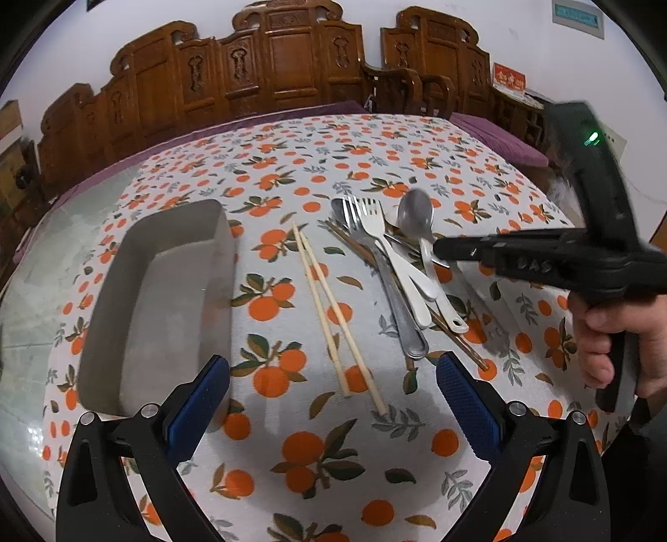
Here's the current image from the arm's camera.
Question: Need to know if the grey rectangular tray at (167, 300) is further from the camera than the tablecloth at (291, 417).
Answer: Yes

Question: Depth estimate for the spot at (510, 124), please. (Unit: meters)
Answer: Approximately 0.957 m

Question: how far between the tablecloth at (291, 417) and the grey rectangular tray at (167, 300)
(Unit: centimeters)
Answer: Approximately 16.6 cm

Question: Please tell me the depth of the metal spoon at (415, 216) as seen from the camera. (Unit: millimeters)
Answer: Approximately 208 mm

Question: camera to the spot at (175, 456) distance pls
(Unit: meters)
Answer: Approximately 0.056 m

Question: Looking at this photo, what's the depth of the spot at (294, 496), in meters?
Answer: Approximately 0.123 m

